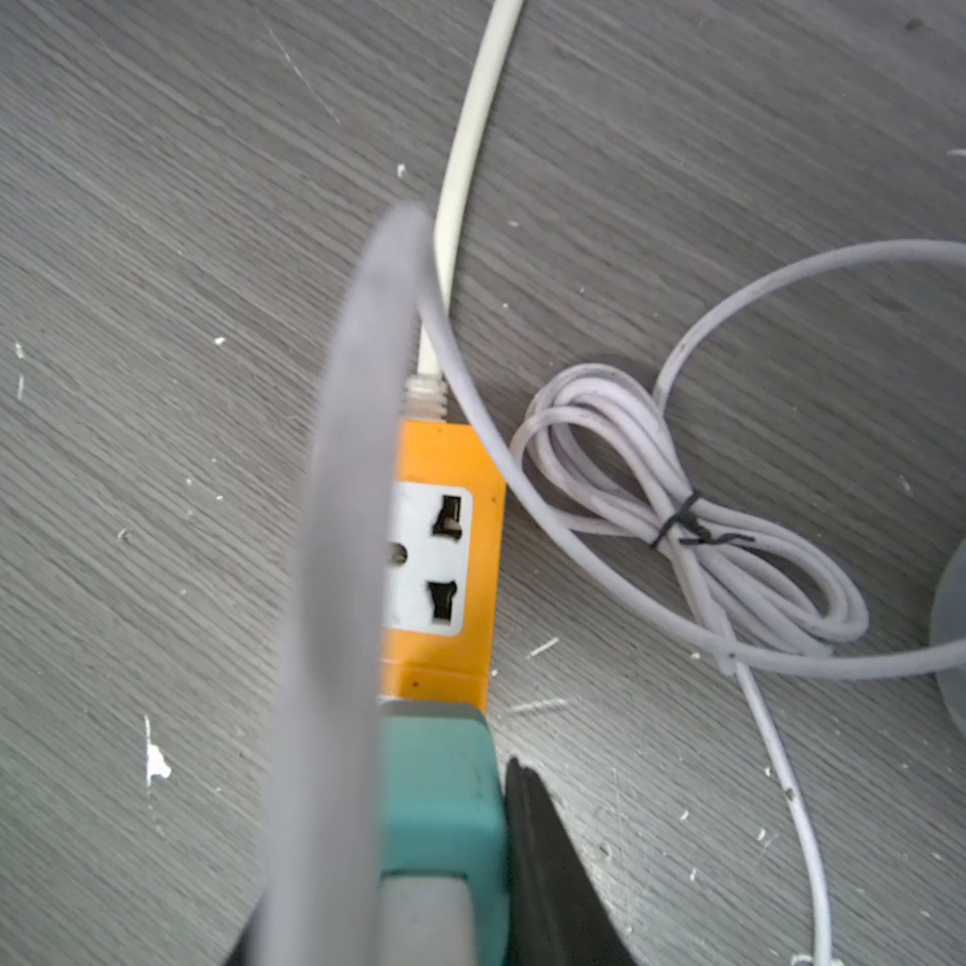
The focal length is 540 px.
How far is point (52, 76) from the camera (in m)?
0.170
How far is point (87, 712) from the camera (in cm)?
17.6
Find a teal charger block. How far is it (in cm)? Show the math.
Pixel: (446, 816)
Edges: (381, 833), (507, 833)
Span in the image = 507 - 381 = 126 px
Real span ≈ 1.6 cm
Distance from the camera = focal length × real span / span in the image = 540 × 1.6 / 126 = 6.9 cm
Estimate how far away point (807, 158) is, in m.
0.147
